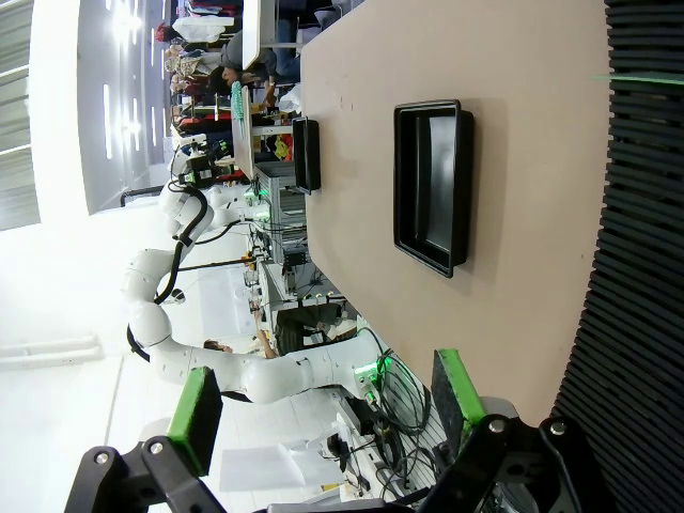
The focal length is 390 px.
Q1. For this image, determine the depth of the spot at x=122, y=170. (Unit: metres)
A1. 5.017 metres

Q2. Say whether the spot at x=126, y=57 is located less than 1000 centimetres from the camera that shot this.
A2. yes

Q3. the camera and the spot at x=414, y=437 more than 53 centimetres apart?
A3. yes

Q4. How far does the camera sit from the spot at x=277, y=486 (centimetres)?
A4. 104.0 centimetres

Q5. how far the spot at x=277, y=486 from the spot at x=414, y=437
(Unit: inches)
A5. 18.3 inches

